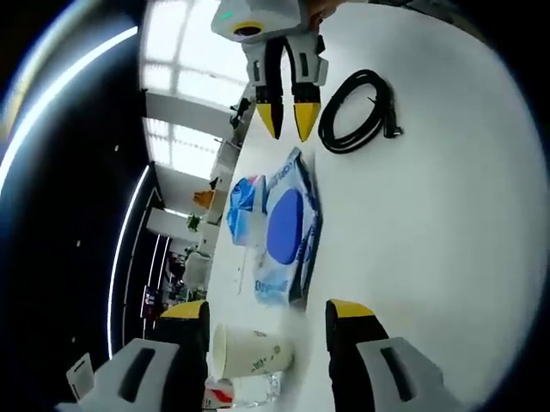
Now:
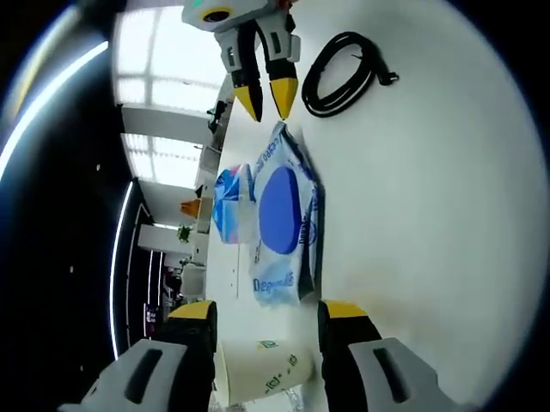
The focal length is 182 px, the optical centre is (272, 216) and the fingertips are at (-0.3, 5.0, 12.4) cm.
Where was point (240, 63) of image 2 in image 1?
[265, 80]
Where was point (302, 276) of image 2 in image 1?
[294, 285]
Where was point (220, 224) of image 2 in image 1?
[233, 228]
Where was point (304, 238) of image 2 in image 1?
[300, 256]
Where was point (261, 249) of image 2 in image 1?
[266, 257]
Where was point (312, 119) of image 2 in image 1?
[325, 151]
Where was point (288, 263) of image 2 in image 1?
[285, 272]
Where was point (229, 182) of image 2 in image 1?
[246, 191]
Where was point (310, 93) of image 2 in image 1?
[326, 129]
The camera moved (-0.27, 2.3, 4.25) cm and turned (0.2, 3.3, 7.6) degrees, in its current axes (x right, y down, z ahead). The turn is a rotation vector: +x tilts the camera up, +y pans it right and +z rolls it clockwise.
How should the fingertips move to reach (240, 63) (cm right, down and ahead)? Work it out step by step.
In image 1: (265, 80)
Lens distortion: too large to triangulate
Depth by eye ≈ 15.3 cm
Right of the camera ≈ -3.8 cm
Down from the camera ≈ -17.8 cm
Offset = (right, down, depth) - fingertips = (-3.8, -17.8, 15.3) - (-0.3, 5.0, 12.4) = (-3.5, -22.8, 2.9) cm
Would closing now pinch that exact spot? no
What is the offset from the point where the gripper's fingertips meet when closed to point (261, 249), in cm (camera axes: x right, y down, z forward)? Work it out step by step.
In image 1: (266, 257)
Lens distortion: small
Without the rotation = (266, 257) rotated by (-0.2, -3.3, -7.6) degrees = (261, 259)
Disparity in y = 259 - 249 = 10 px
Pixels from centre = 259 - 216 = 43 px
Depth = (focal length · move down - pixels from centre · move ahead) / disparity = (182 · 2.3 - 43 · 4.25) / 10 = (418.6 - 182.75) / 10 = 235.85 / 10 = 23.6 cm
Right of the camera = (x - centre x) · depth / focal length = (261 - 272) · 23.6 / 182 = -1.4 cm
Down from the camera = (y - centre y) · depth / focal length = (249 - 216) · 23.6 / 182 = 4.3 cm
Offset = (right, down, depth) - fingertips = (-1.4, 4.3, 23.6) - (-0.3, 5.0, 12.4) = (-1.1, -0.7, 11.2) cm
Would closing now pinch that exact spot? no
